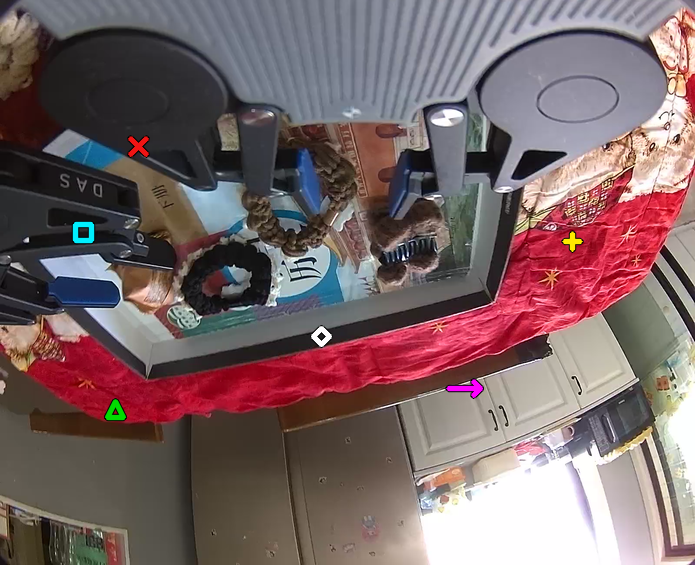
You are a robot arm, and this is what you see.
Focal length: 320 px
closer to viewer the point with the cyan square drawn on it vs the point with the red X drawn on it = the point with the red X drawn on it
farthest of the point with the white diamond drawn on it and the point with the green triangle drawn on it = the point with the green triangle drawn on it
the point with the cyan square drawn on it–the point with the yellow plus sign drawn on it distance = 365 millimeters
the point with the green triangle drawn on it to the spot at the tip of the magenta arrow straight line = 1509 millimeters
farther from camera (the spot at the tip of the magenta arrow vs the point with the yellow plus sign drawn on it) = the spot at the tip of the magenta arrow
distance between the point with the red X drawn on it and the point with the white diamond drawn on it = 206 millimeters
